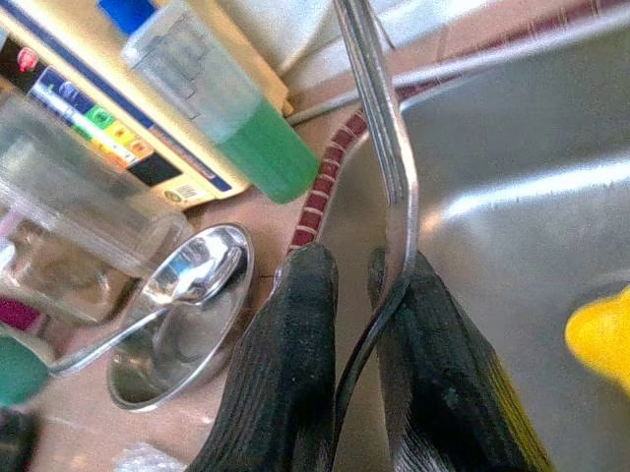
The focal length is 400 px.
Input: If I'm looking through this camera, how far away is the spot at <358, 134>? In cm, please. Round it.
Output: 37 cm
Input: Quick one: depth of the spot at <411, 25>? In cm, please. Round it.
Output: 37 cm
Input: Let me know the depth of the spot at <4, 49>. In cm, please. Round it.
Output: 30 cm
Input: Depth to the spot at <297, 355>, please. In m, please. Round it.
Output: 0.06 m
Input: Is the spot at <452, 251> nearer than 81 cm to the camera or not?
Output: yep
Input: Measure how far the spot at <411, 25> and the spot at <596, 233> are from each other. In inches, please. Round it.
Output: 10 in
